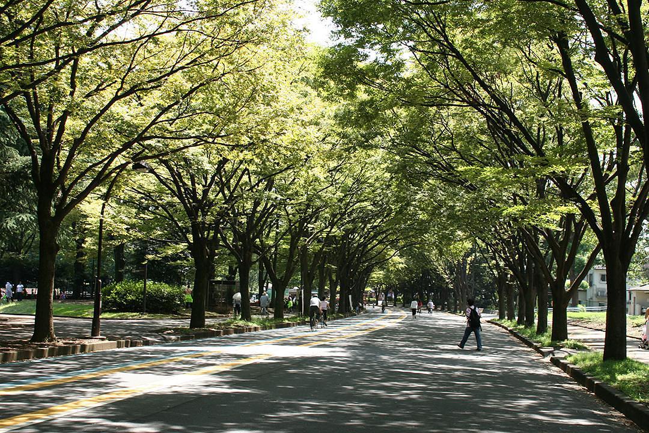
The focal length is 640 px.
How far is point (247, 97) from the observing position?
642 inches

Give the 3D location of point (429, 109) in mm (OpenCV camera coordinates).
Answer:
(2847, -2896, 17344)

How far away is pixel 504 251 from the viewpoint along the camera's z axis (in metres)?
33.5

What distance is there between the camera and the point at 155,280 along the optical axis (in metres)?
53.3

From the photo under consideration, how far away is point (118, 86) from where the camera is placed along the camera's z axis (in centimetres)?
1564

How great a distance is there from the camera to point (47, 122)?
15.9 metres

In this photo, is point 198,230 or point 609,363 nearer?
point 609,363

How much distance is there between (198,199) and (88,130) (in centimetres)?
877

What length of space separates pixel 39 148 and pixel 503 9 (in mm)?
23407

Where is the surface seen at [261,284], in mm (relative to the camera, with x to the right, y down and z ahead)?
(-5425, 5892, 55188)

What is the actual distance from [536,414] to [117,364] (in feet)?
26.3

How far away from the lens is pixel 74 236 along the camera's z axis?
3769cm

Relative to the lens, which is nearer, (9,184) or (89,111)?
(89,111)

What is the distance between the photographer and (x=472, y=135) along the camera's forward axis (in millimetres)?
19750

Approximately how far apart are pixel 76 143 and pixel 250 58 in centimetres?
480

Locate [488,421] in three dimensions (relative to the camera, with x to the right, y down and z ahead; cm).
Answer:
(194, 242, 755)

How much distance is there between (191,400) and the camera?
8.22m

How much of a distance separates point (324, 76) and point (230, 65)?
2.23 meters

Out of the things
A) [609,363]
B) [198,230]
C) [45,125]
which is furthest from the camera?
[198,230]

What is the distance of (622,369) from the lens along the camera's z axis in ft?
38.5

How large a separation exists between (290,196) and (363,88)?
42.6 feet

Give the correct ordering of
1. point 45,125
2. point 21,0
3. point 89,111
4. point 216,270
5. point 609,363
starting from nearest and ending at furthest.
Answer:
point 21,0 < point 609,363 < point 89,111 < point 45,125 < point 216,270

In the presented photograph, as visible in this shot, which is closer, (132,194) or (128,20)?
(128,20)
